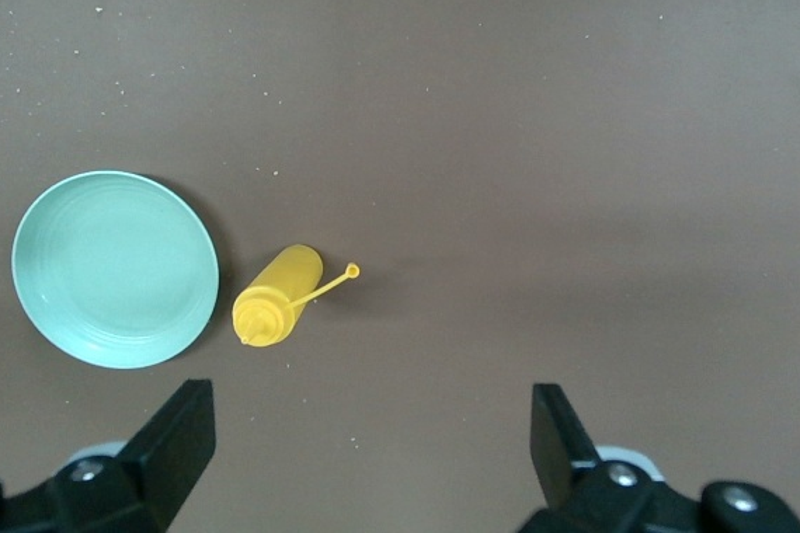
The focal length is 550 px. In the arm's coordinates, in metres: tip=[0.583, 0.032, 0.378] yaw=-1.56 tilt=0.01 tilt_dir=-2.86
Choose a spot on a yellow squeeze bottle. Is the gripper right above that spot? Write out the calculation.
Yellow squeeze bottle: at (267, 309)
Going straight down, the gripper lands at: (398, 211)
Gap right in the image ≈ -0.096 m
Gap up in the image ≈ -0.051 m
Image right, in the arm's axes = (cos(yaw), sin(yaw)) = (cos(-1.56), sin(-1.56)) = (0.011, -1.000)
Image up, in the arm's axes = (-sin(yaw), cos(yaw)) = (1.000, 0.011)
Move = gap right × image right + gap up × image up = -0.096 × (0.011, -1.000) + (-0.051) × (1.000, 0.011) = (-0.052, 0.095) m
New position = tip + move = (0.583, 0.032) + (-0.052, 0.095) = (0.531, 0.127) m
Length of the move = √((-0.052)² + 0.095²) = 0.108 m
Lined up (within 0.02 m)? 0.108 ≥ 0.02, so no
